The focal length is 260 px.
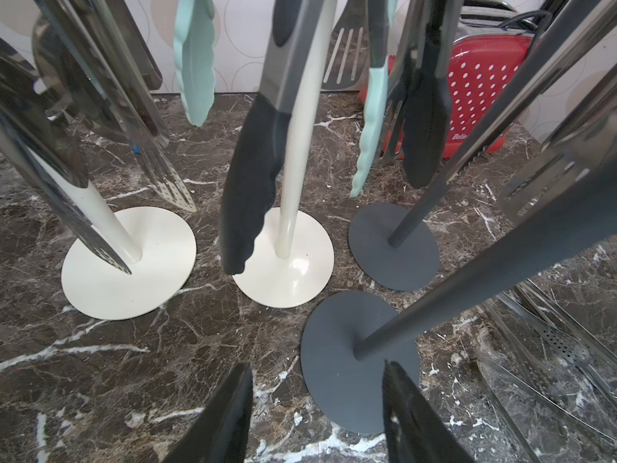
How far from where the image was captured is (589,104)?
0.157 metres

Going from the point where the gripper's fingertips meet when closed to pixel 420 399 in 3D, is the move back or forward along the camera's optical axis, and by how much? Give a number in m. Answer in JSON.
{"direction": "back", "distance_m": 0.022}

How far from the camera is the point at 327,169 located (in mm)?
443

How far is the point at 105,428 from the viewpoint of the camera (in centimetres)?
23.9

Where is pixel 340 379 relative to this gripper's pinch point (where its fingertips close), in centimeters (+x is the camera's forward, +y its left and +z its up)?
(18.5, -3.2, -10.0)

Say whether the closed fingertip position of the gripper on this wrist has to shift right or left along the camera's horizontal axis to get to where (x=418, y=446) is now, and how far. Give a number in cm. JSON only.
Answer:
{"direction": "right", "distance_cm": 2.6}

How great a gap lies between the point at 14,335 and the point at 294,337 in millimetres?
278

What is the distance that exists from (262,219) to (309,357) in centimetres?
21.6

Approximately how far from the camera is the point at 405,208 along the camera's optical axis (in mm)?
419

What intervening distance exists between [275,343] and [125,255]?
0.193 metres

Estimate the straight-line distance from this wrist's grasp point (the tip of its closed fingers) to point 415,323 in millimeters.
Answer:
107

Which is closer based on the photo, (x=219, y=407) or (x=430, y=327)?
(x=219, y=407)

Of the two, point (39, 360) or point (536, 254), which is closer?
point (536, 254)

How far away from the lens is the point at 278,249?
329 mm

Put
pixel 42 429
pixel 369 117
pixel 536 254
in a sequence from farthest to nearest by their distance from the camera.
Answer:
pixel 42 429, pixel 369 117, pixel 536 254

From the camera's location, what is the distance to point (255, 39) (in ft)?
1.603

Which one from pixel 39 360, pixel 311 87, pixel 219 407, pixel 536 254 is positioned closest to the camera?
pixel 219 407

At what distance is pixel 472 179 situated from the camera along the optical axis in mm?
481

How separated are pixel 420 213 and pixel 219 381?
0.284 m

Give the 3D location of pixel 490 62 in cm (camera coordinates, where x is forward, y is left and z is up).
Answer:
(35.2, -25.5, 22.1)

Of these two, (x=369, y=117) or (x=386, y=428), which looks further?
(x=369, y=117)

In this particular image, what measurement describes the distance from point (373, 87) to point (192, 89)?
121 millimetres

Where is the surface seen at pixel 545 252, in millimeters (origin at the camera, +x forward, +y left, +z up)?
(94, -89, -8)

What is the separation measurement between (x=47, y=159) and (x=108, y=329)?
0.200 metres

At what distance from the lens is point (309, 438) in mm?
254

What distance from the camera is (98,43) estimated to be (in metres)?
0.130

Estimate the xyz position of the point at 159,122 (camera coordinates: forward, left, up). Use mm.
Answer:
(172, 97, 66)
